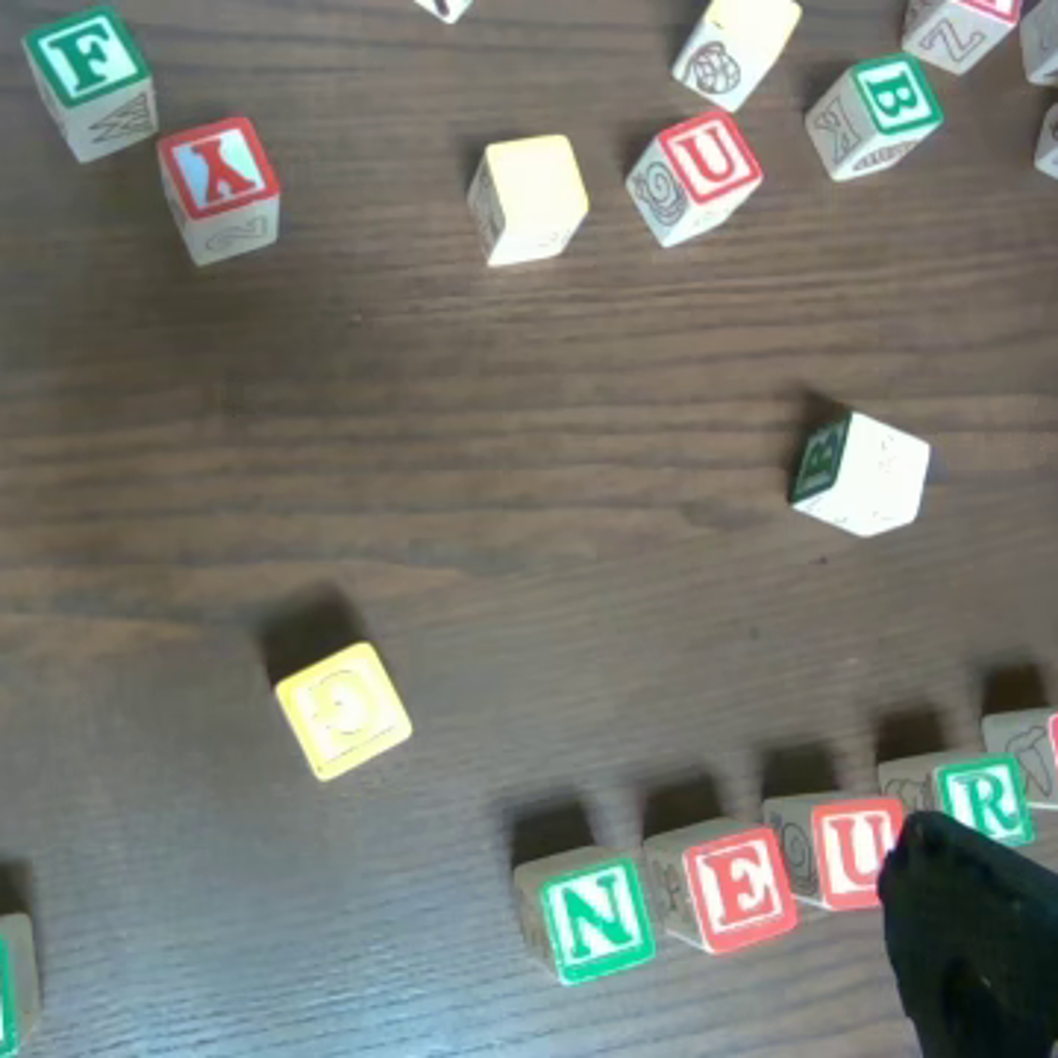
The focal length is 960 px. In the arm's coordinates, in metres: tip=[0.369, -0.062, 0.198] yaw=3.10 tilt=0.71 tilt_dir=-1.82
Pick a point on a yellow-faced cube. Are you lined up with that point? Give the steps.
Yellow-faced cube: at (345, 715)
Going straight down, the gripper lands at: (290, 796)
Gap right in the picture ≈ 0.012 m
Gap up in the picture ≈ 0.024 m
Picture right, in the arm's axes = (cos(yaw), sin(yaw)) = (cos(3.10), sin(3.10)) = (-0.999, 0.042)
Picture up, in the arm's axes = (-sin(yaw), cos(yaw)) = (-0.042, -0.999)
Move = gap right · picture right + gap up · picture up = 0.012 · (-0.999, 0.042) + 0.024 · (-0.042, -0.999) = (-0.013, -0.023) m
Target = tip + move = (0.369, -0.062) + (-0.013, -0.023) = (0.356, -0.085) m
Distance to move = √((-0.013)² + (-0.023)²) = 0.026 m
Lined up (within 0.02 m)? 0.026 ≥ 0.02, so no
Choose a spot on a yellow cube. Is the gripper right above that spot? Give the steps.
Yellow cube: at (530, 201)
Going straight down, the gripper lands at: (290, 796)
Gap right in the picture ≈ 0.068 m
Gap up in the picture ≈ 0.189 m
Picture right, in the arm's axes = (cos(yaw), sin(yaw)) = (cos(3.10), sin(3.10)) = (-0.999, 0.042)
Picture up, in the arm's axes = (-sin(yaw), cos(yaw)) = (-0.042, -0.999)
Move = gap right · picture right + gap up · picture up = 0.068 · (-0.999, 0.042) + 0.189 · (-0.042, -0.999) = (-0.076, -0.186) m
Target = tip + move = (0.369, -0.062) + (-0.076, -0.186) = (0.293, -0.248) m
Distance to move = √((-0.076)² + (-0.186)²) = 0.201 m
Lined up (within 0.02 m)? 0.201 ≥ 0.02, so no
